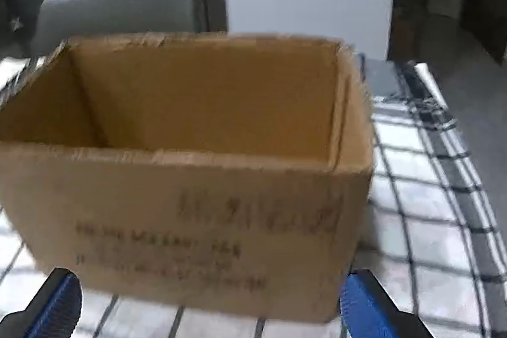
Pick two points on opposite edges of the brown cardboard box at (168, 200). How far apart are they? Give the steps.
Physical size ≈ 20.3 cm
Opposite edges: (158, 301), (185, 36)
Size in the image = √((185 − 158)² + (301 − 36)²) = 266 px
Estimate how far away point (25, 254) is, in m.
0.34
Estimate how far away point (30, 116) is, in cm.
27.5
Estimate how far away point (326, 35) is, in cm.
132.9
